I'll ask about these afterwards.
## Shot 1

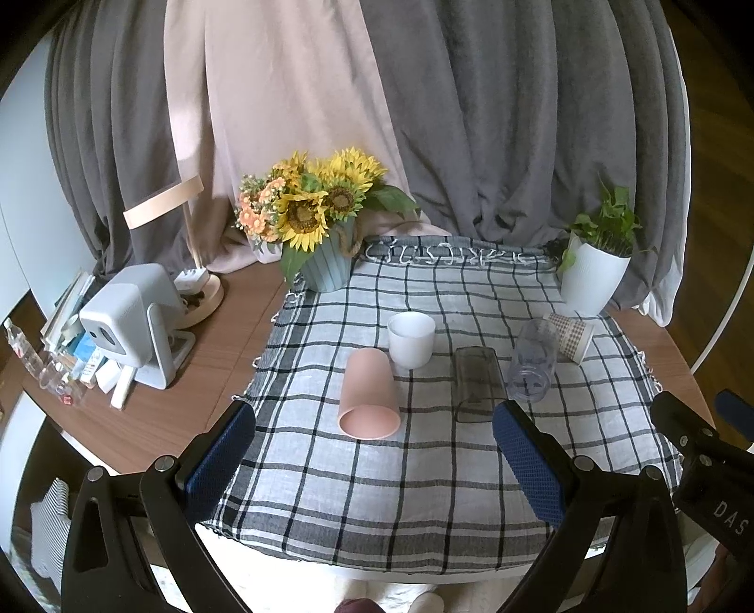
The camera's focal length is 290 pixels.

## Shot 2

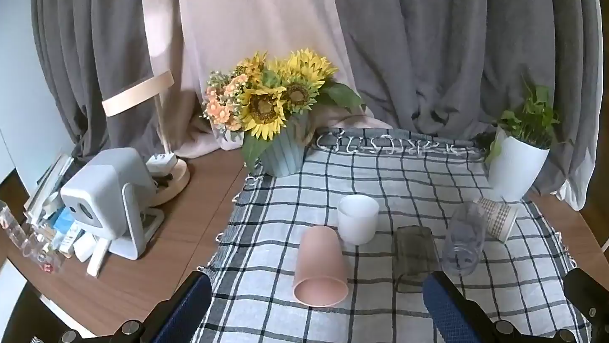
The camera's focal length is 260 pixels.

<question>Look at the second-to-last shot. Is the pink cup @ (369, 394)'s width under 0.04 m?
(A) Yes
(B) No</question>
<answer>(B)</answer>
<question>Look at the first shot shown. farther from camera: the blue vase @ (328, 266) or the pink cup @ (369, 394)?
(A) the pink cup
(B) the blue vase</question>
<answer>(B)</answer>
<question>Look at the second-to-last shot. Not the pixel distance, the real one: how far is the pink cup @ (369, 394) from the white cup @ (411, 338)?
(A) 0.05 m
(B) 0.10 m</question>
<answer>(B)</answer>
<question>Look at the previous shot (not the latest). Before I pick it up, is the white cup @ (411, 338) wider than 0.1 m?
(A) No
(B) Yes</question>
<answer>(A)</answer>
